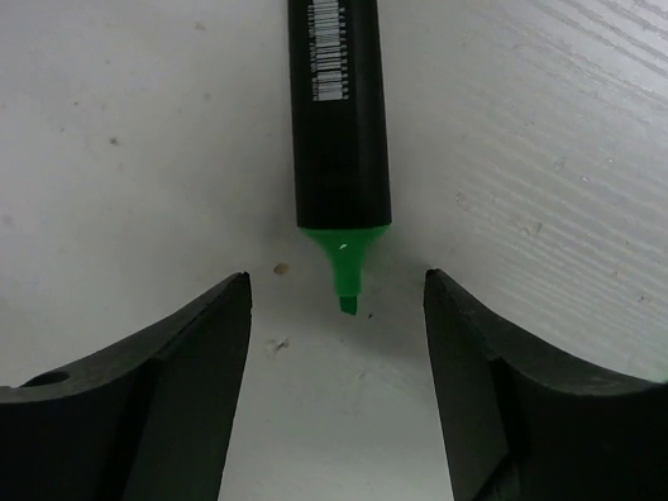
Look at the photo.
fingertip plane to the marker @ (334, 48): 3.6 centimetres
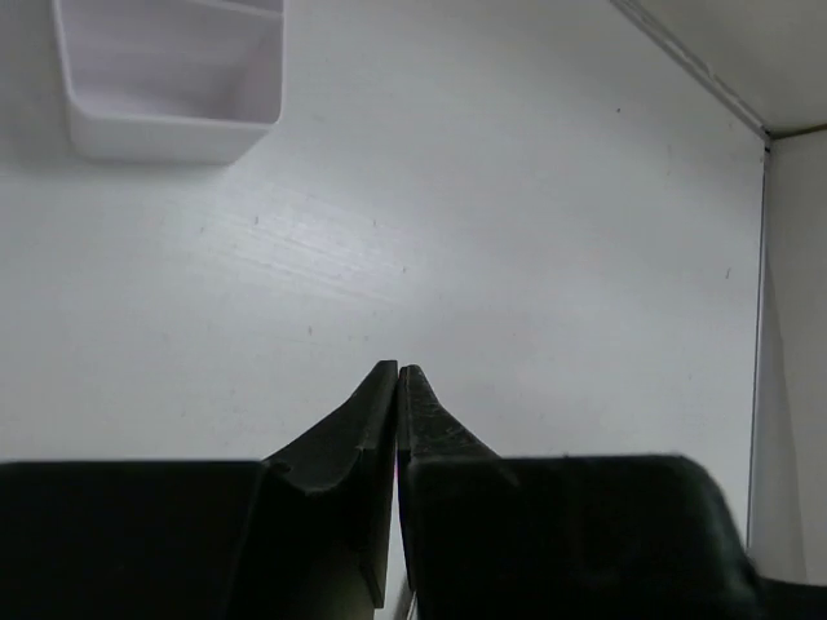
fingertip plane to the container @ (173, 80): 19.5 centimetres
